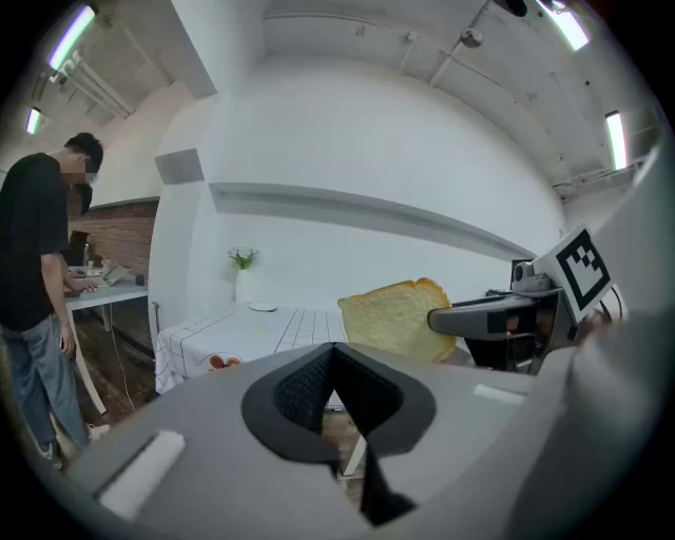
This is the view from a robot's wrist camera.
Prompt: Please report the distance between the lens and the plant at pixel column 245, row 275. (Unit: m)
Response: It's 0.878 m away.

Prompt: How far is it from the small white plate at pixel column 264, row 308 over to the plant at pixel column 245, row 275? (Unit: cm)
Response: Approximately 23.1 cm.

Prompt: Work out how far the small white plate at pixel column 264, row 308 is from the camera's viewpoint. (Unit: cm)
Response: The small white plate at pixel column 264, row 308 sits about 84.4 cm away.

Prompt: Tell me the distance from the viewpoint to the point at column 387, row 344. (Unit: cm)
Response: Its depth is about 17.1 cm.

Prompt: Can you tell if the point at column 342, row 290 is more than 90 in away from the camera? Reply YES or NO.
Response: NO.

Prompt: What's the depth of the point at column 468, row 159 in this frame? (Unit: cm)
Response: 95.2 cm or so.

